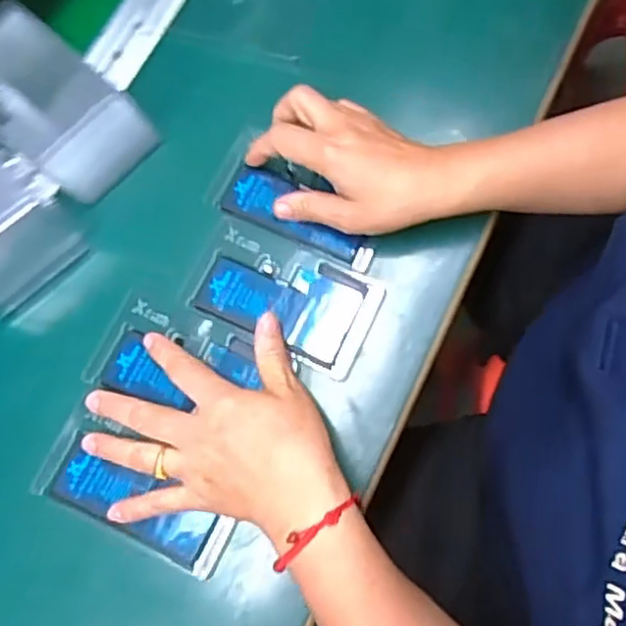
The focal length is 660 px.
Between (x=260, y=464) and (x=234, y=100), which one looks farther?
(x=234, y=100)

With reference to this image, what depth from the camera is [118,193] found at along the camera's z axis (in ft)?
1.62

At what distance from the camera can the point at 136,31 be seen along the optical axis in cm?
52.5

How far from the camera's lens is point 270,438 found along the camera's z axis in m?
0.40

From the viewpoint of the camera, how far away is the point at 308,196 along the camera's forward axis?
0.45m

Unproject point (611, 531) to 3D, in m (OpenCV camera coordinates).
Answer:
(0.119, 0.086, 0.255)

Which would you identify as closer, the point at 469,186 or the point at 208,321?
the point at 469,186

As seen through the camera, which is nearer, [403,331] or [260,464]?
[260,464]

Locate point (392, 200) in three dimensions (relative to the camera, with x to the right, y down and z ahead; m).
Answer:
(0.053, -0.074, 0.419)

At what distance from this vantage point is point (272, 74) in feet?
1.70

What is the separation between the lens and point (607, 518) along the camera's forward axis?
0.26 m

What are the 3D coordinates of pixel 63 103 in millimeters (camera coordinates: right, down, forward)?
(-174, -151, 483)

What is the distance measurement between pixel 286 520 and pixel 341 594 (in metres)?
0.05

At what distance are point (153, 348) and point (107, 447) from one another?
66 mm

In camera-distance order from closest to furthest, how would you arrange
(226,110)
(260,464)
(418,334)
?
(260,464) < (418,334) < (226,110)

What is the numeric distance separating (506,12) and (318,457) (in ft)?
1.28

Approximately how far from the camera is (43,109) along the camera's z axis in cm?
49.0

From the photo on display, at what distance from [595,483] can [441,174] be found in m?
0.22

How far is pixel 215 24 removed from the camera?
1.691ft

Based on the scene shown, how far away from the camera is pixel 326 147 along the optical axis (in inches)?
16.49

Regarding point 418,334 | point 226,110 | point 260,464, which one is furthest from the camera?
point 226,110

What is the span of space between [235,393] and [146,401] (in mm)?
63

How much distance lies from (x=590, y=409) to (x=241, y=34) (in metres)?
0.39
